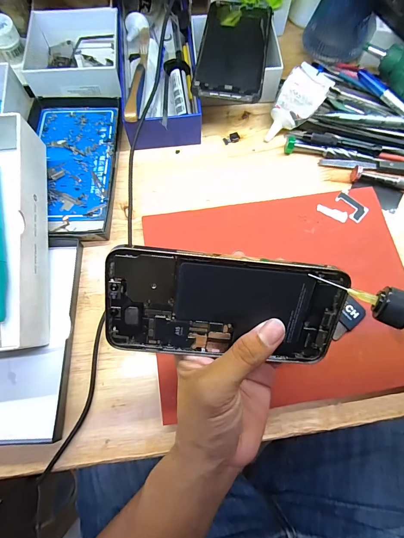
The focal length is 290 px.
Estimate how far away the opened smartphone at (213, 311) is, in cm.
20.0
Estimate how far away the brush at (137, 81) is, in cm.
33.3
